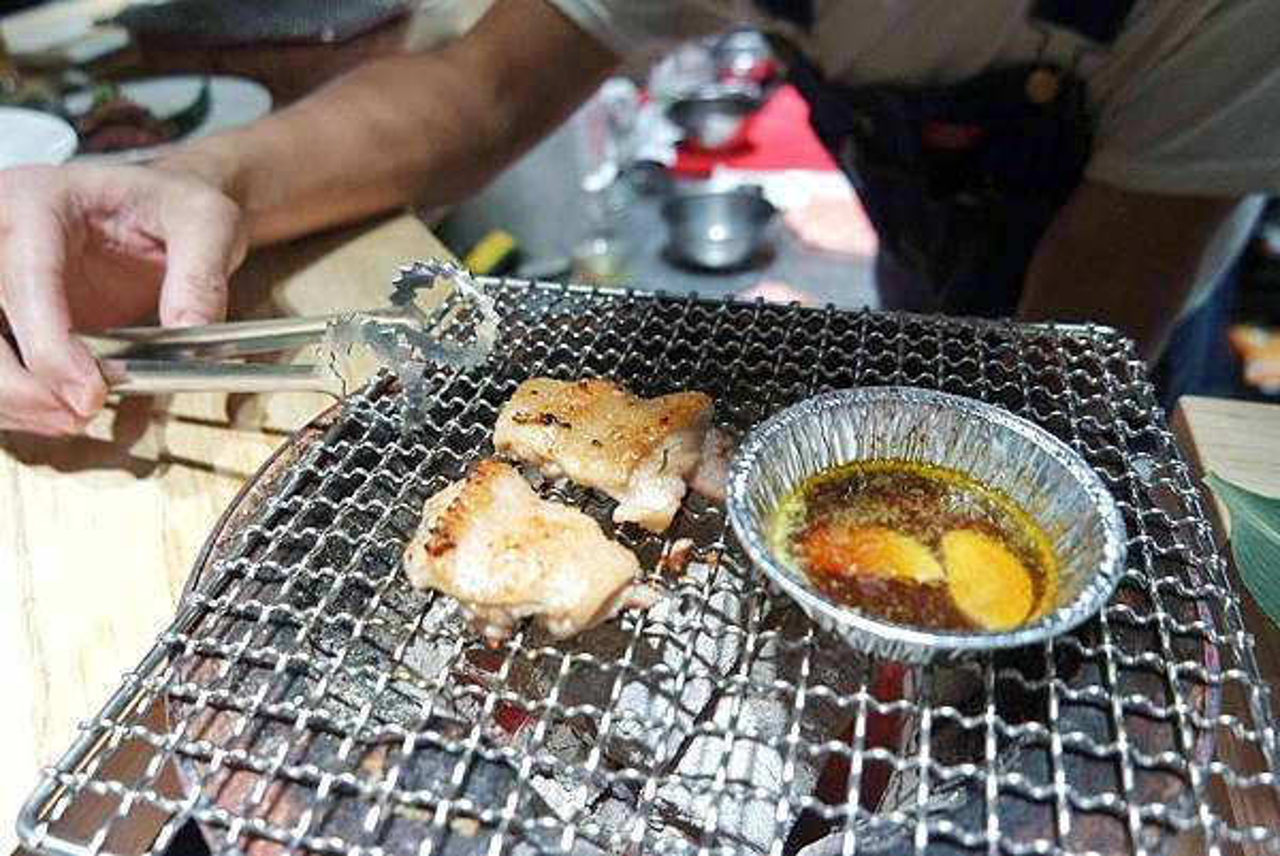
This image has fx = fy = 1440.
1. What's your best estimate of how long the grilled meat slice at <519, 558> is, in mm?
59 mm
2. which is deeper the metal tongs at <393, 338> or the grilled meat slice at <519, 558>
The metal tongs
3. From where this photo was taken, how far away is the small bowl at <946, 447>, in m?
0.394 m
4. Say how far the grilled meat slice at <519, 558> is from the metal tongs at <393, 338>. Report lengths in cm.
9.5 cm
